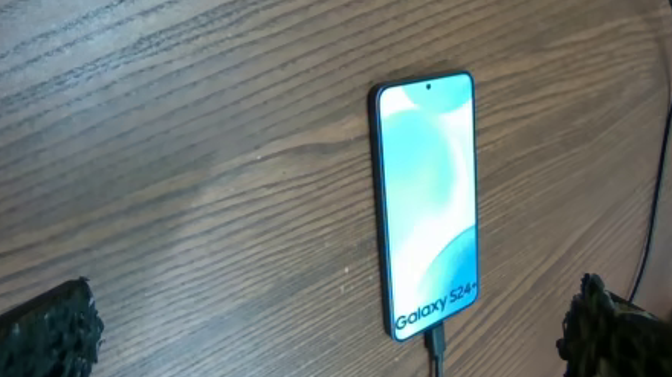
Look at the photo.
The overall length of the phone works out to 6.1 inches.
